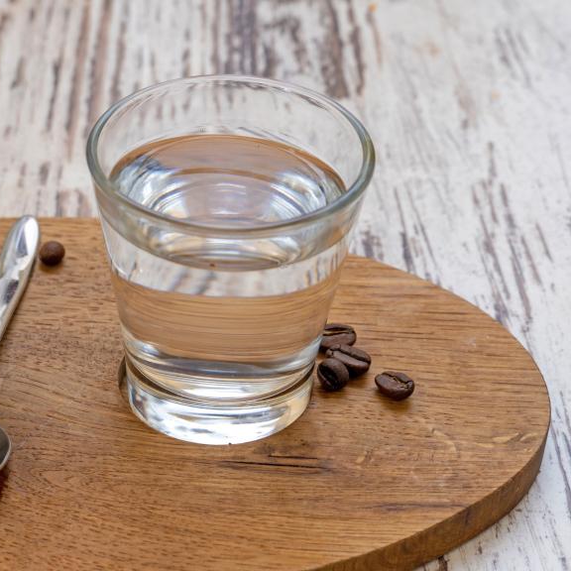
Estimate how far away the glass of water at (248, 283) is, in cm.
56.2
